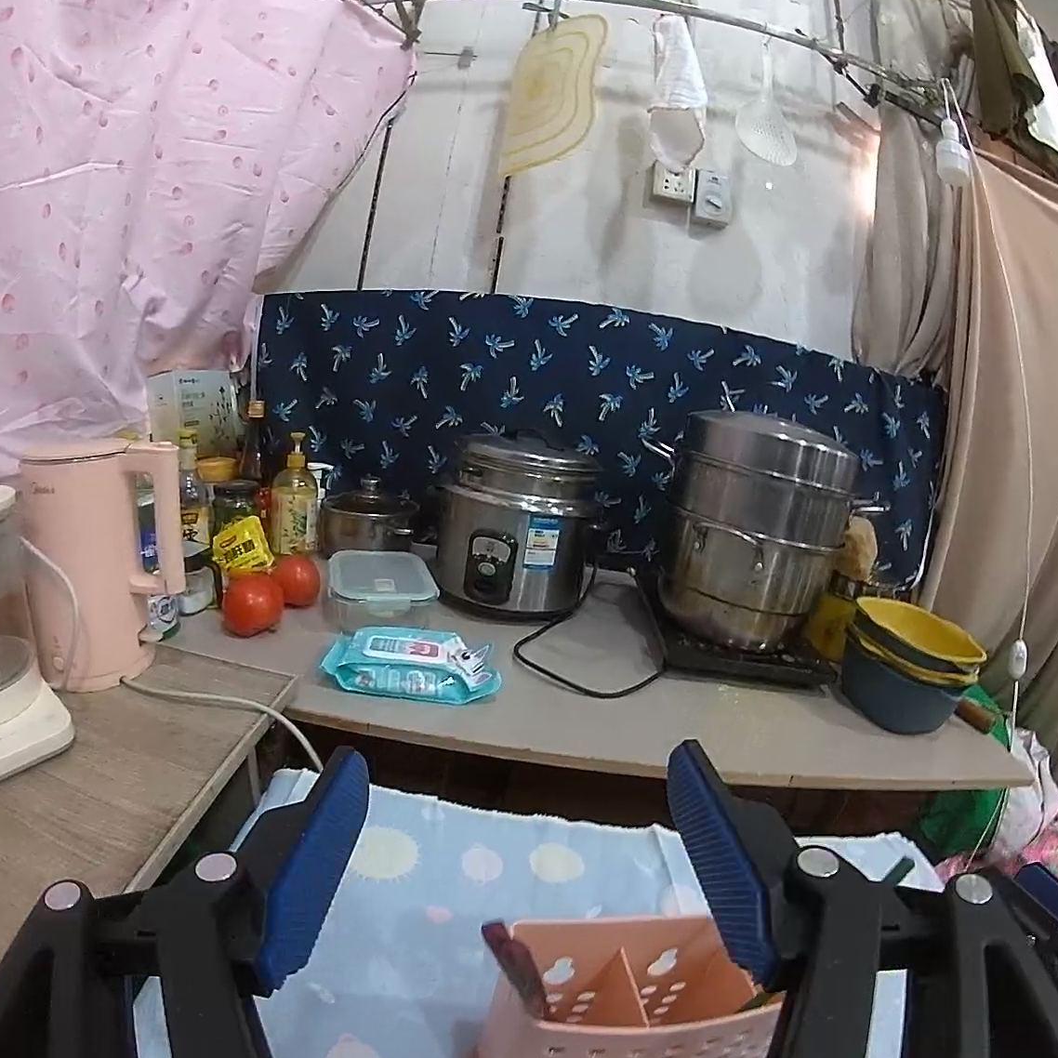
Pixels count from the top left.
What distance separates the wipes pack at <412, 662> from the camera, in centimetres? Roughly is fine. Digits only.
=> 63
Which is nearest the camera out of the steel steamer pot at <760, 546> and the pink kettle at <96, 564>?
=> pink kettle
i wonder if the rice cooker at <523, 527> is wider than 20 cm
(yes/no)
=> yes
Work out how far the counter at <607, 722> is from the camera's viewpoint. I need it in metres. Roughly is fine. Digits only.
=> 0.65
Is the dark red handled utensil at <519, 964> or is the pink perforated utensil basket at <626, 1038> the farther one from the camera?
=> pink perforated utensil basket
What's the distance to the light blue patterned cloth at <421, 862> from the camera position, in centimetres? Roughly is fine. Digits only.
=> 43
